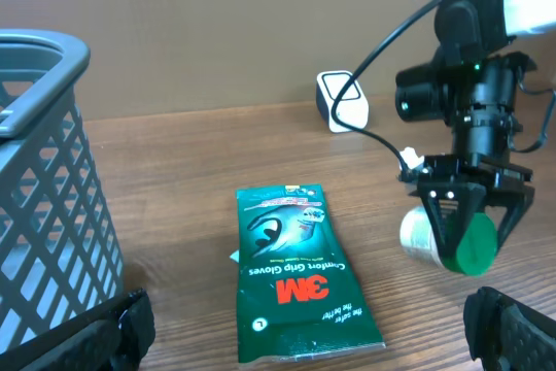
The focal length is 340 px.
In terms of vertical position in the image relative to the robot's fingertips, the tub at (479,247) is further up.
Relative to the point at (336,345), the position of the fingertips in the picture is higher.
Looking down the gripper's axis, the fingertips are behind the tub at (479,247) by 205 mm.
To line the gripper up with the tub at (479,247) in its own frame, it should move 167 mm right and 131 mm down.
